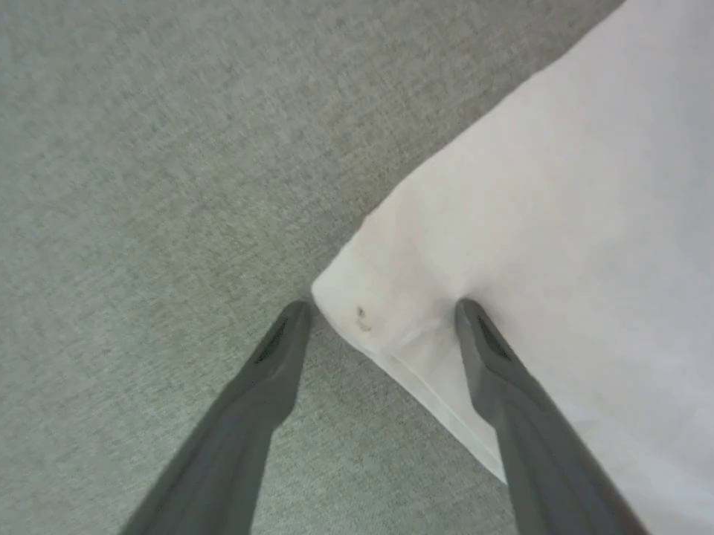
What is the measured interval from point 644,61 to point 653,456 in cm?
10.5

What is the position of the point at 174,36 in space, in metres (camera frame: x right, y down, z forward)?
(-0.048, -0.061, 0.099)

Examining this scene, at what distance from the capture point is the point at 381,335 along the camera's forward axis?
0.313 ft

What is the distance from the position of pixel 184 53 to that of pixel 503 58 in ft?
0.271

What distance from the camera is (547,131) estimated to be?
0.085 m

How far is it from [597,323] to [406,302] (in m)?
0.050

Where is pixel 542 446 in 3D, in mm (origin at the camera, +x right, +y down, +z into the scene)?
(31, 30, 59)

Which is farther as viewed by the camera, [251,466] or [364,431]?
[364,431]

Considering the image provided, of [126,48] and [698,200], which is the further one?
[126,48]

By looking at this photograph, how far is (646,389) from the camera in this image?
0.289ft

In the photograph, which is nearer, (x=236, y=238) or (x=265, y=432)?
(x=265, y=432)

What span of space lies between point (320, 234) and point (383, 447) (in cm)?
6.0

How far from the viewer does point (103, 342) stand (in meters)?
0.111

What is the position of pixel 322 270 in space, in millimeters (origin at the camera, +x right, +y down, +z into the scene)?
(-9, 1, 98)

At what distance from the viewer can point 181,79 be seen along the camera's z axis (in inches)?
3.94

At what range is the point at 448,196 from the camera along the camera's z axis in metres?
0.091

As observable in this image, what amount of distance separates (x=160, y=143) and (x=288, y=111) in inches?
1.43

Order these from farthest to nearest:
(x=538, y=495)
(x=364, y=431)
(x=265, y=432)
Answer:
(x=364, y=431), (x=265, y=432), (x=538, y=495)

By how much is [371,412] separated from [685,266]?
9.0 centimetres

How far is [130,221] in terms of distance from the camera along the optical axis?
0.348ft

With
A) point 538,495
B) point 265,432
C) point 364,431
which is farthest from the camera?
point 364,431

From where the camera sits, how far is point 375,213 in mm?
94

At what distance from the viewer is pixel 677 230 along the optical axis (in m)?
0.083
